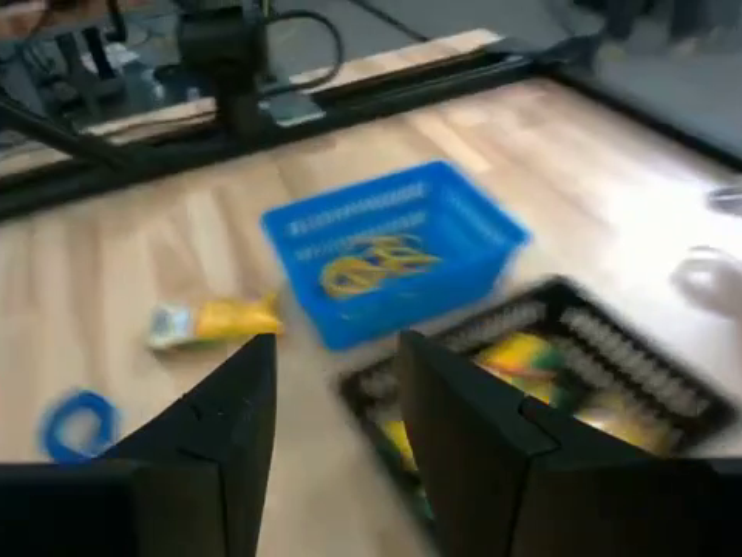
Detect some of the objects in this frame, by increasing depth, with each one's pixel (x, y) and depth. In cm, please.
- black tray: [600, 350]; 28.6 cm
- blue ring: [82, 401]; 33.6 cm
- blue plastic basket: [456, 222]; 40.0 cm

